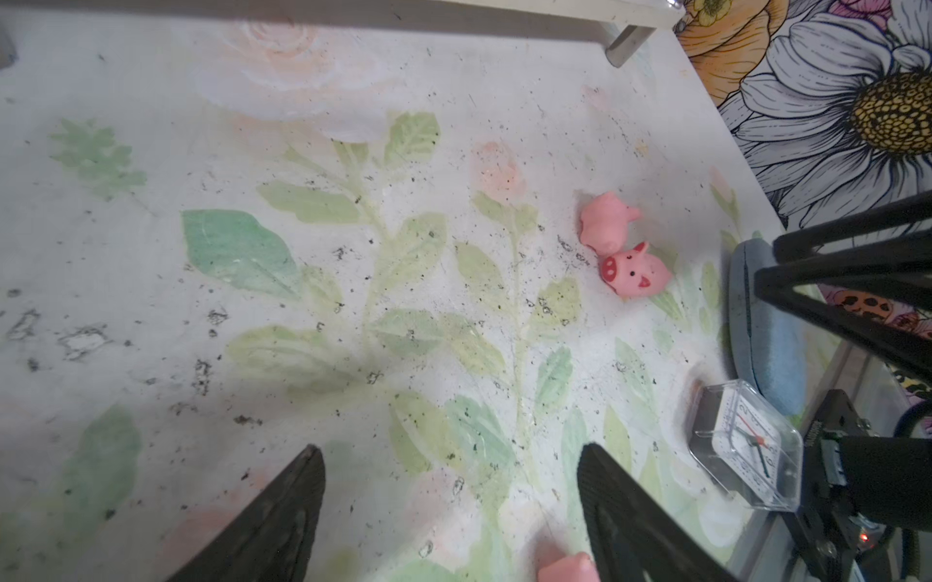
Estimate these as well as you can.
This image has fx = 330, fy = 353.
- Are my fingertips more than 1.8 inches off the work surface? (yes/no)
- yes
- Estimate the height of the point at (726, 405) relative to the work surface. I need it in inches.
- 0.8 inches
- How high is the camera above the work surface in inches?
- 6.1 inches
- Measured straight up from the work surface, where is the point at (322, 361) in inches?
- 0.0 inches
